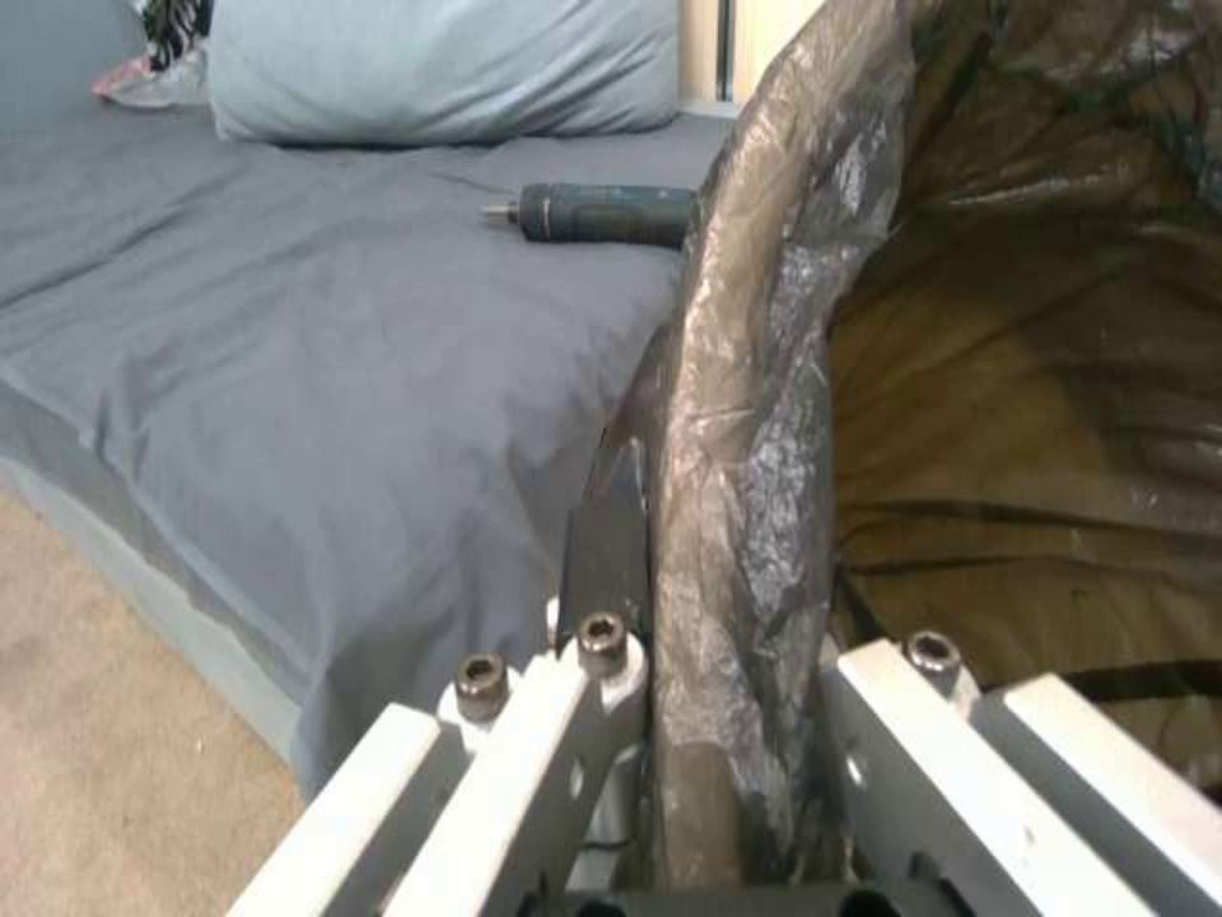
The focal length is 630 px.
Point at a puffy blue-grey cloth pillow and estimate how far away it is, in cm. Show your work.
Pixel: (320, 71)
Endpoints: (209, 72), (677, 72)
Size in pixels = 677 - 209 = 468 px
True size ≈ 63.2 cm
Distance from the camera = focal length * true size / size in pixels = 630 * 63.2 / 468 = 85.1 cm
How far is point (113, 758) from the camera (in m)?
0.563
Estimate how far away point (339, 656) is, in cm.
30.3
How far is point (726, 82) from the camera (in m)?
0.889
